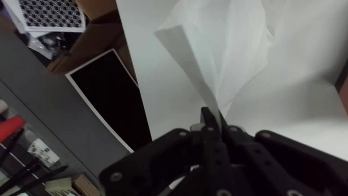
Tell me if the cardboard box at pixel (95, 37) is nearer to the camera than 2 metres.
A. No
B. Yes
B. Yes
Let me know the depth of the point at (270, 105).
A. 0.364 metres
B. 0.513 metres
B. 0.513 metres
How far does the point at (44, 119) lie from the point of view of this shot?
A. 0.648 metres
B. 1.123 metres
B. 1.123 metres
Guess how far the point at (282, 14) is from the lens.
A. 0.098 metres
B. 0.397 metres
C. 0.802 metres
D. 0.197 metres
B. 0.397 metres
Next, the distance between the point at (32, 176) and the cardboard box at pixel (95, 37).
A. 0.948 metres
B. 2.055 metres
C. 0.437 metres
A. 0.948 metres
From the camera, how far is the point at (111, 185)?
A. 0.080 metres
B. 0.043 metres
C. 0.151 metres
A. 0.080 metres
